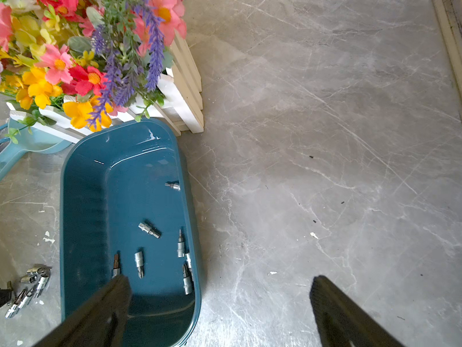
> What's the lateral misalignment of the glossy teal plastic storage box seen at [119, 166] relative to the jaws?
Left 6.3 in
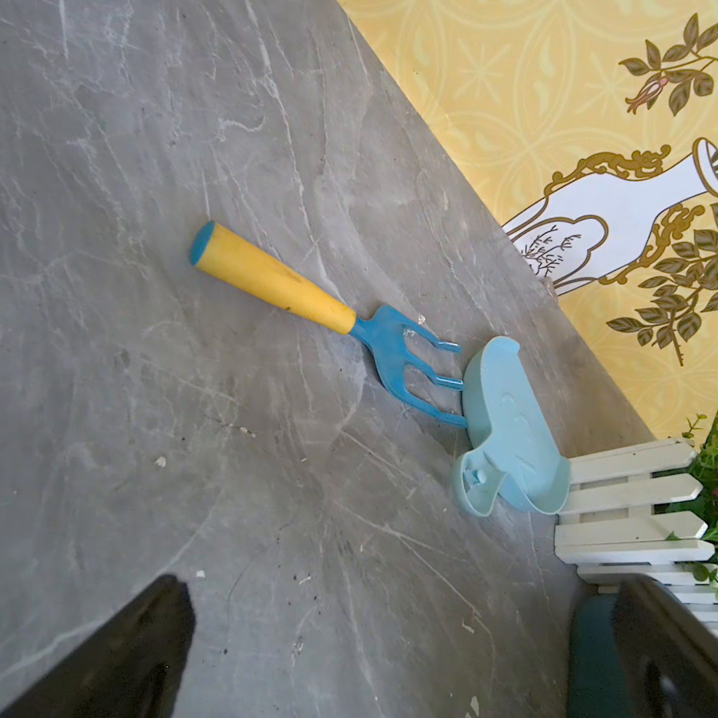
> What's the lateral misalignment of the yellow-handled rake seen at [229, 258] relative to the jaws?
Left 3.5 in
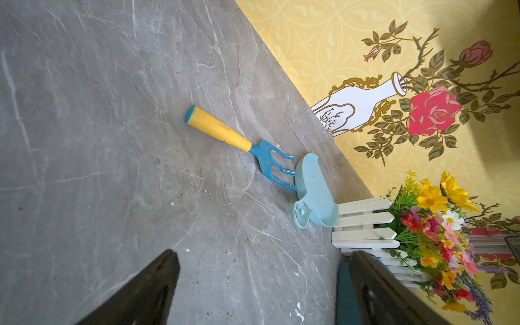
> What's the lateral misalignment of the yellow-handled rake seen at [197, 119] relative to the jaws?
Left 3.2 in
